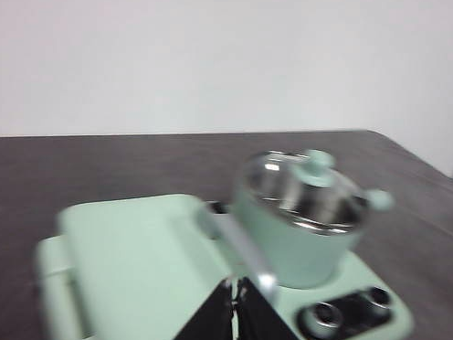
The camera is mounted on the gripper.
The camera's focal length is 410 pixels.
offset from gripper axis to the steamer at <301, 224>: 6.7 cm to the right, then 10.7 cm down
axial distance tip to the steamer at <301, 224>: 27.9 cm
